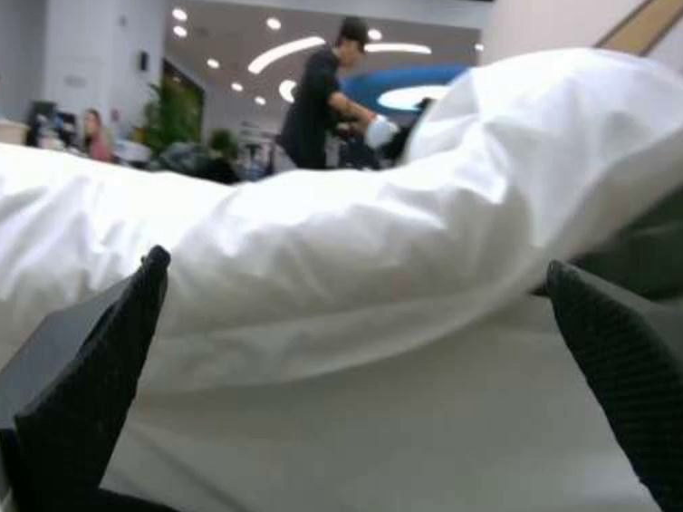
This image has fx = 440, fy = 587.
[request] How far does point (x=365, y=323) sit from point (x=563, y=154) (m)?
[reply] 0.188 meters
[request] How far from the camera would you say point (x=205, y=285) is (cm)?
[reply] 33.4 centimeters
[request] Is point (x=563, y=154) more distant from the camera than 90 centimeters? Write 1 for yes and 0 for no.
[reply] 0
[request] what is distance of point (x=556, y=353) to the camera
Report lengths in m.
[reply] 0.349 meters
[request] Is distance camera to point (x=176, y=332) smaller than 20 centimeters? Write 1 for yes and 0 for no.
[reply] 0
